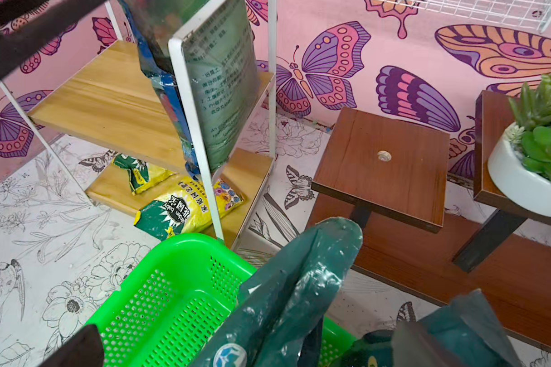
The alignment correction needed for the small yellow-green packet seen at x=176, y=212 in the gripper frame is 11.7 centimeters to the left and 18.4 centimeters down.
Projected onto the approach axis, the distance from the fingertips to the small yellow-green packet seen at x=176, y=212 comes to 33.7 centimeters.
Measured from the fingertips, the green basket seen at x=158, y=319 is 39.2 centimeters away.
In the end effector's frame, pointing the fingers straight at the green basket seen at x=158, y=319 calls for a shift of 13.1 centimeters to the left and 28.5 centimeters down.
